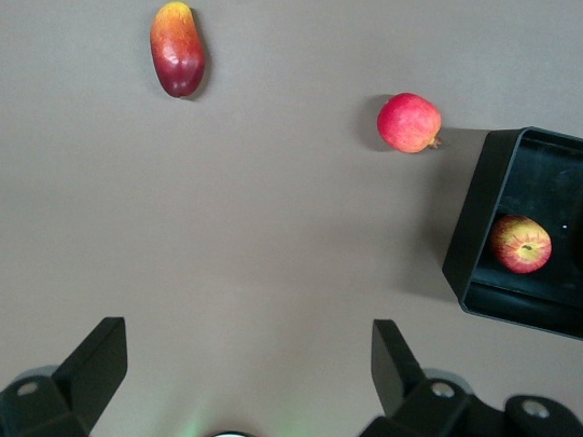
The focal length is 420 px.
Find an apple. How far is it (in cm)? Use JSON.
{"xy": [522, 245], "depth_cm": 54.5}
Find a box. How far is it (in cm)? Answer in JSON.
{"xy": [543, 175], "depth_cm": 59.2}
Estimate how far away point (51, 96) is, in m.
0.609
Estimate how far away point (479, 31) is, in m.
0.560
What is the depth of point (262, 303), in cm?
65.4
